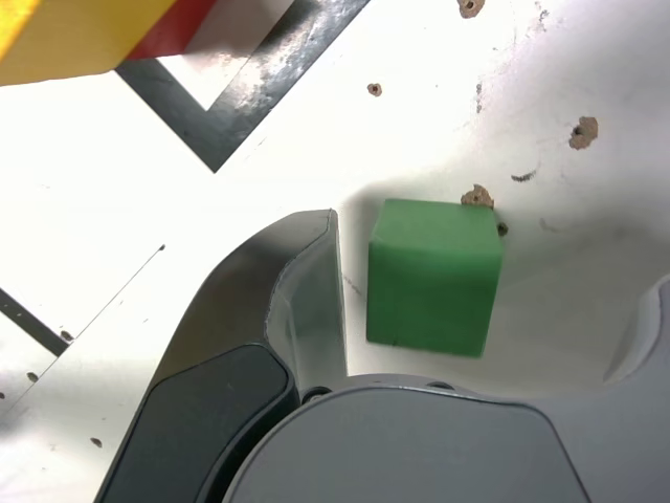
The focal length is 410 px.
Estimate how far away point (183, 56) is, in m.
0.154
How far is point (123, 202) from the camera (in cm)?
19.4
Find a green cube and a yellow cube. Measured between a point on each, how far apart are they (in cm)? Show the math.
Green cube: pixel (433, 288), depth: about 12.8 cm
Yellow cube: pixel (84, 31), depth: about 9.3 cm
Offset across the image: about 10.9 cm
Depth offset = 12.8 - 9.3 = 3.5 cm
Distance = sqrt(offset across the image^2 + depth offset^2) = sqrt(10.9^2 + 3.5^2) = 11.4 cm
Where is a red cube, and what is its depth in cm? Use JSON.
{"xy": [173, 29], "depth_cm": 13.0}
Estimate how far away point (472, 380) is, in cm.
19.1
